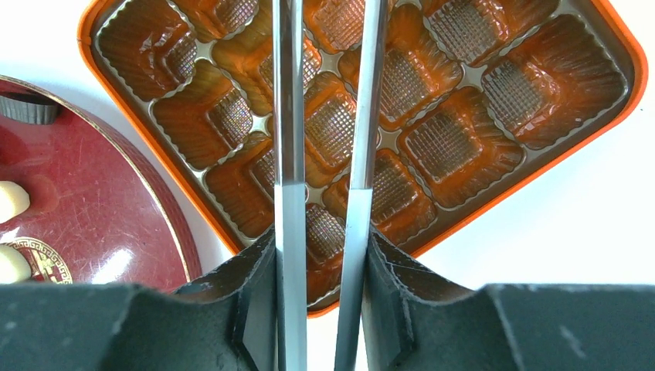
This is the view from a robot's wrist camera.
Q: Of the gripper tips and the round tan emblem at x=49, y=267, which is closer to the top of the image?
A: the gripper tips
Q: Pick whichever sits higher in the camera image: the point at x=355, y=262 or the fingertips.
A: the fingertips
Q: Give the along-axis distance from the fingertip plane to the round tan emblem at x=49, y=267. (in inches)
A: 1.2 in
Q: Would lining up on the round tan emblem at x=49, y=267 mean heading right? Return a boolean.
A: false
